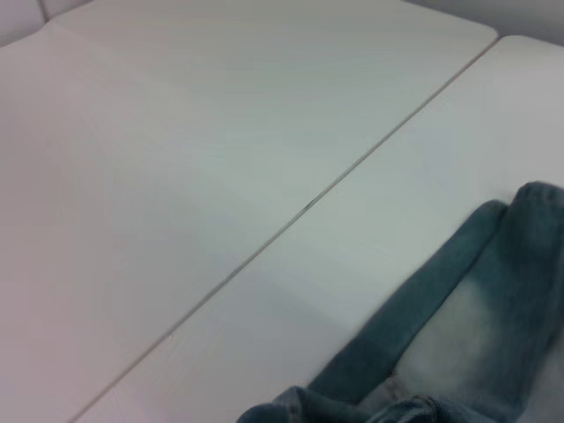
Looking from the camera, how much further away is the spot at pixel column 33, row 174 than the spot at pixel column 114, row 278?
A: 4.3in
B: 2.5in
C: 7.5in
A
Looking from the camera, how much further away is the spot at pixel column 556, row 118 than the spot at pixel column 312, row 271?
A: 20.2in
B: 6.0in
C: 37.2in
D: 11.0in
B
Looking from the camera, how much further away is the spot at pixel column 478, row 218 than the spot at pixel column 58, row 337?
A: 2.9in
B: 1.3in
A
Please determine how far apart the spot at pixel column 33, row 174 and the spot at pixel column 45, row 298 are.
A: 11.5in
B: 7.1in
B
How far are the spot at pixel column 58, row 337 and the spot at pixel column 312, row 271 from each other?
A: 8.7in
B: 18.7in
A
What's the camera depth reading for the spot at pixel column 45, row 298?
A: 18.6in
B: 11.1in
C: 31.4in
A
